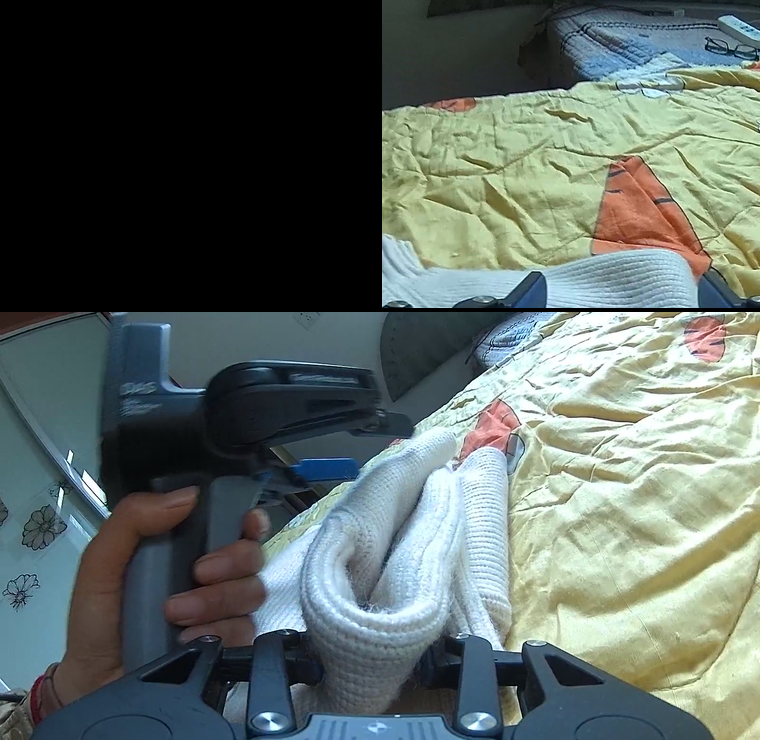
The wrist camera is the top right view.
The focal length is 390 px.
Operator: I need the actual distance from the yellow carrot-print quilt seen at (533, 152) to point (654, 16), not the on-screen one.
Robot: 0.813 meters.
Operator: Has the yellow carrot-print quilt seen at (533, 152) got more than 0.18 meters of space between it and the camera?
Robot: Yes.
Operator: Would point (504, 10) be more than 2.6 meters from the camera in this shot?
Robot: No.
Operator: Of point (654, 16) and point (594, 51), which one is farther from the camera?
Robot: Point (654, 16).
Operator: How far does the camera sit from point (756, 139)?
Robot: 0.437 meters.
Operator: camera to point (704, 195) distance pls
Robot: 0.350 meters.
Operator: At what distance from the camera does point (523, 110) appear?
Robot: 0.517 meters.
